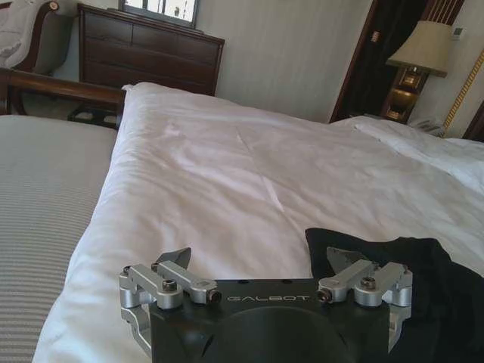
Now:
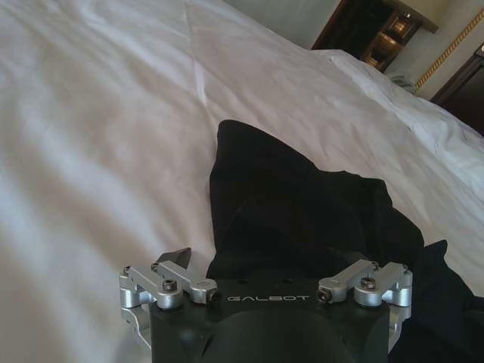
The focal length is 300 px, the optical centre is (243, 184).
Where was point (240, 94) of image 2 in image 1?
[301, 192]
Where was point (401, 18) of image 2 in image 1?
[409, 73]
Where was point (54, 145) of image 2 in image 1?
[215, 267]
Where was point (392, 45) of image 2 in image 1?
[407, 97]
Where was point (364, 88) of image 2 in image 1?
[394, 146]
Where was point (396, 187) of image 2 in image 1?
[451, 238]
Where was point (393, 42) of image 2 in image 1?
[408, 94]
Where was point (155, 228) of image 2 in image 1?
hidden
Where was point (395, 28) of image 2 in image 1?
[406, 82]
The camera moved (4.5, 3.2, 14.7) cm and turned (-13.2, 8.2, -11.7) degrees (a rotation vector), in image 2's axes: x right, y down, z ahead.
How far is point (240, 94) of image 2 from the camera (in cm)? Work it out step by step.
Same point in image 1: (301, 192)
Lens distortion: small
Corrected for the turn = (301, 192) rotated by (13.2, -8.2, 11.7) degrees = (262, 130)
Parallax in y = 130 - 94 = 36 px
Pixels from centre = 130 - 184 = -54 px
Depth = (focal length · move down - pixels from centre · move ahead) / parallax = (300 · 3.2 - (-54) · 14.7) / 36 = (960 - (-793.8)) / 36 = 1753.8 / 36 = 48.7 cm
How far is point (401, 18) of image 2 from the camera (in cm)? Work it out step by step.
Same point in image 1: (409, 73)
Lens distortion: small
Corrected for the turn = (409, 73) rotated by (13.2, -8.2, 11.7) degrees = (397, 33)
Parallax in y = 33 - 18 = 15 px
Pixels from centre = 33 - 184 = -151 px
Depth = (focal length · move down - pixels from centre · move ahead) / parallax = (300 · 3.2 - (-151) · 14.7) / 15 = (960 - (-2219.7)) / 15 = 3179.7 / 15 = 212.0 cm
